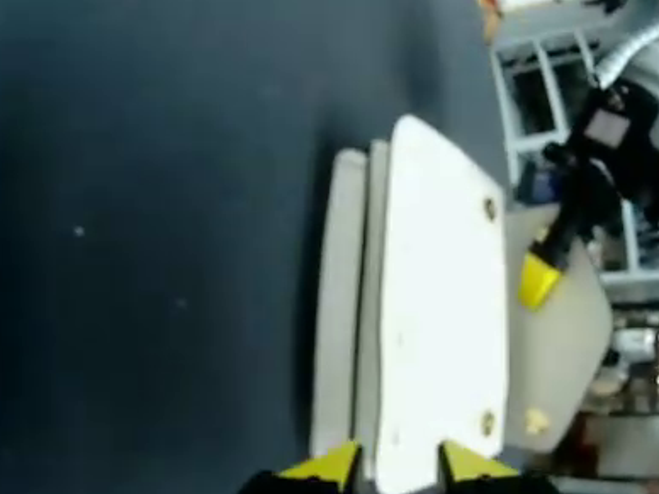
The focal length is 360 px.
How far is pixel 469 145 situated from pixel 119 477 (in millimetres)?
455

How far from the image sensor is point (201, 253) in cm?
15.9

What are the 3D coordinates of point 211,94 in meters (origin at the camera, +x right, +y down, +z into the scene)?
(-0.064, -0.081, 0.171)

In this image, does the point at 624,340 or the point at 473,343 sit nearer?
the point at 473,343

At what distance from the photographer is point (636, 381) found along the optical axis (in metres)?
2.786

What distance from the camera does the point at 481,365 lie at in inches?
7.99

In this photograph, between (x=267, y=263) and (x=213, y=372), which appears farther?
(x=267, y=263)

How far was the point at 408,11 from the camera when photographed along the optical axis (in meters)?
0.350

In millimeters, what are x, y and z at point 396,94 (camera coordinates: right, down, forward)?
(54, -139, 301)

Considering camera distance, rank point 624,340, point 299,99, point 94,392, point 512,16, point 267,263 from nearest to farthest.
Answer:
point 94,392 → point 267,263 → point 299,99 → point 512,16 → point 624,340

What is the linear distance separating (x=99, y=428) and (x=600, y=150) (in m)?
0.314

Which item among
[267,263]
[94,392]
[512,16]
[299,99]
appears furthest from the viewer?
[512,16]

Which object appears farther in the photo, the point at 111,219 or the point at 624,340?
the point at 624,340

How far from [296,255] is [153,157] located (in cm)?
9.4

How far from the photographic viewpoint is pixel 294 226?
0.202 m

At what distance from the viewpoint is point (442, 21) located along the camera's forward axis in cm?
42.5

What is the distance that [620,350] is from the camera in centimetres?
296.7

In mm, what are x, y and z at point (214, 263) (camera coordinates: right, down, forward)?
(-54, 6, 164)

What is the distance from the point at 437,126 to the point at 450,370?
262 millimetres

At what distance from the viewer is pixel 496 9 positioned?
242.8 cm

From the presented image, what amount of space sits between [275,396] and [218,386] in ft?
0.114

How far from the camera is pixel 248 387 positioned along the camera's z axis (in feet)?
0.537

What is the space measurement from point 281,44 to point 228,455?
9.30 inches
